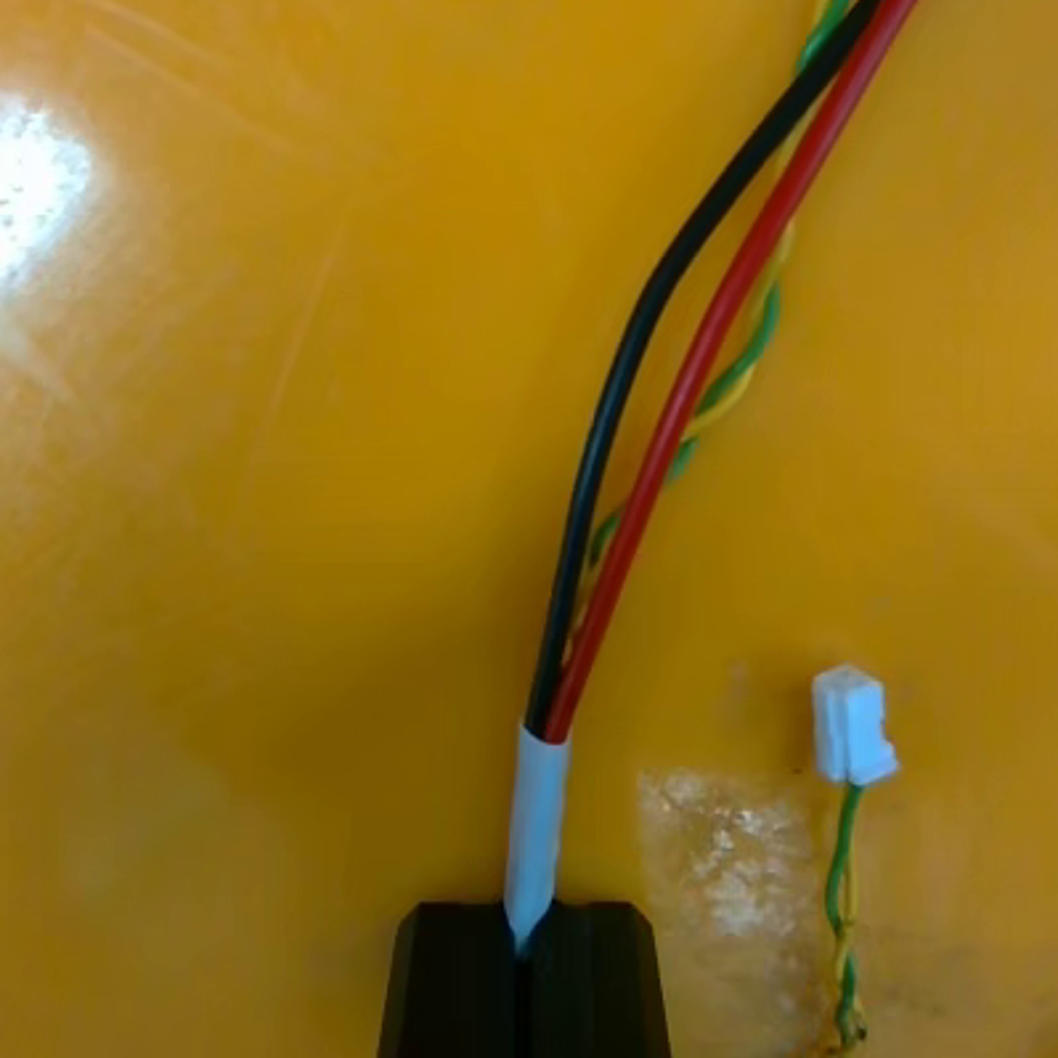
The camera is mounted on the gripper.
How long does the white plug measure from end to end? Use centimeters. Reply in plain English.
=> Best guess, 1.0 cm.
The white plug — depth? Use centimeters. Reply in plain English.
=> Around 8.6 cm.
